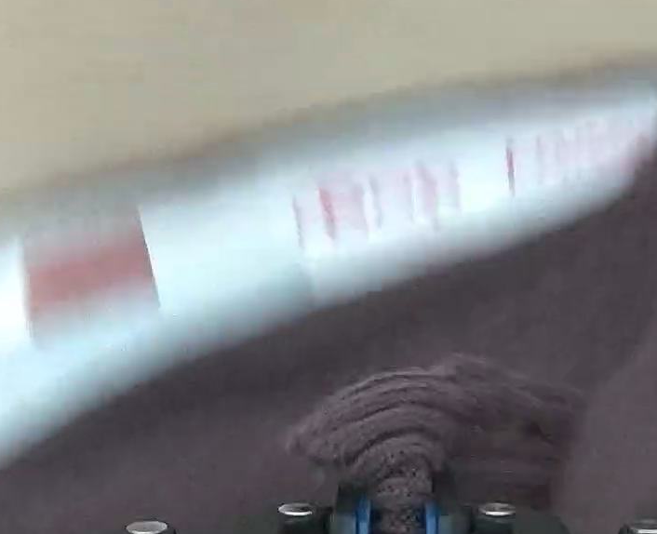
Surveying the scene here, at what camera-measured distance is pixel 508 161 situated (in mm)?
412

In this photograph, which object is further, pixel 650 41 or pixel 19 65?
pixel 650 41

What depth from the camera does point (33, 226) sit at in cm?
37.7

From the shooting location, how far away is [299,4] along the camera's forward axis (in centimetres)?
36.5

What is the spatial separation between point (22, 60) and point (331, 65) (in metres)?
0.174

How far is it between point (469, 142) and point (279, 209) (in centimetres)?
13.3

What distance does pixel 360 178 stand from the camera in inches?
15.79

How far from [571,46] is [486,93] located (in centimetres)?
7.2

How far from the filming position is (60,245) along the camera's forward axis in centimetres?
36.5

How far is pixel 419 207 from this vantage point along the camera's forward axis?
0.379m

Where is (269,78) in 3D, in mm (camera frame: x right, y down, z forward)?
(-35, -108, 388)

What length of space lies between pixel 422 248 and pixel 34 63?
0.222m

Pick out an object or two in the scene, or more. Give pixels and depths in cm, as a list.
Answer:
- tan floor (234, 20): 35.7 cm

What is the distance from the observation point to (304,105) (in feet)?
1.340

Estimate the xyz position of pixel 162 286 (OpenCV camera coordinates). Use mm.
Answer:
(-82, 8, 336)

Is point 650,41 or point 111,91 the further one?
point 650,41

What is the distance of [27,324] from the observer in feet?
1.050
